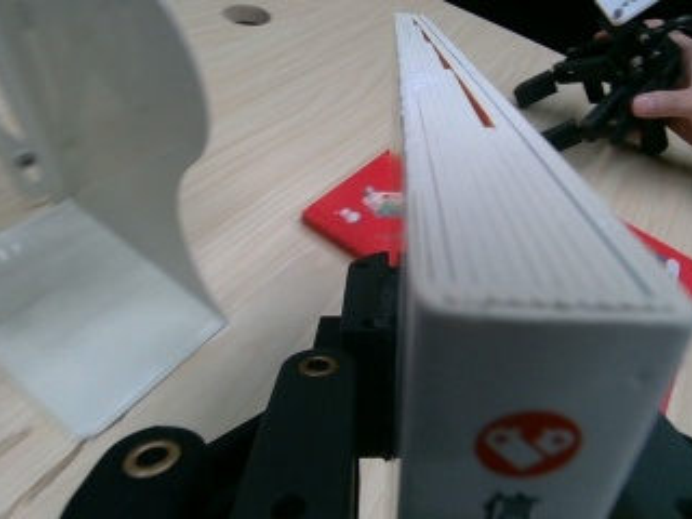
**Is pixel (174,117) set back farther from the camera than pixel (608,132)? True or false?**
False.

**Is pixel (301,251) set back farther from the camera than pixel (150,117)? True or false?**
True.

**Is pixel (567,145) set back farther from the camera than pixel (258,349)? True or false?**
True.

**How far from the camera would you say pixel (600,174) is (centimeters)?**
40.3cm.

**In three-dimensional space, how far apart are pixel (608,132) and pixel (174,117) (centimeters)?**
34.7cm.

